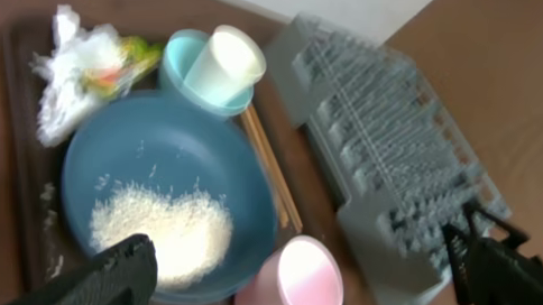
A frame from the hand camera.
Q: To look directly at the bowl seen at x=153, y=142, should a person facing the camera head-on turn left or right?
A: right
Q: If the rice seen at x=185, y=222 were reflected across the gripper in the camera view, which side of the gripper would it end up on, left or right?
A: right
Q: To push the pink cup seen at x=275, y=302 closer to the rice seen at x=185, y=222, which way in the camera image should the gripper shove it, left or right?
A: left
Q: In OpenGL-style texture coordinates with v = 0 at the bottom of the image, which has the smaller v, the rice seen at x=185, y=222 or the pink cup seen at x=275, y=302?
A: the pink cup
